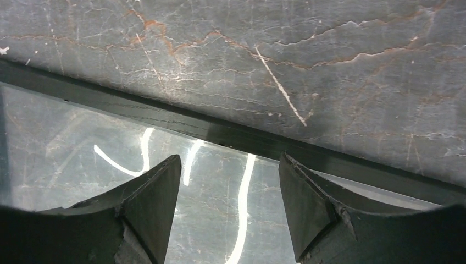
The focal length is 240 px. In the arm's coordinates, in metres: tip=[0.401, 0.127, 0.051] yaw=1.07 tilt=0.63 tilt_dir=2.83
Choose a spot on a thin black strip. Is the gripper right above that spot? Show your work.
Thin black strip: at (258, 142)
Going straight down, the gripper lands at: (236, 140)
Error right in the picture ≈ 0.017 m
Error up in the picture ≈ -0.001 m
Picture right, in the arm's axes = (cos(yaw), sin(yaw)) = (cos(1.07), sin(1.07)) = (0.480, 0.877)
Picture up, in the arm's axes = (-sin(yaw), cos(yaw)) = (-0.877, 0.480)
Move = error right × picture right + error up × picture up = 0.017 × (0.480, 0.877) + (-0.001) × (-0.877, 0.480) = (0.009, 0.014) m
Goal = tip + move = (0.401, 0.127) + (0.009, 0.014) = (0.410, 0.141) m
Length of the move = √(0.009² + 0.014²) = 0.017 m
Lined up (within 0.02 m)? 0.017 < 0.02, so yes
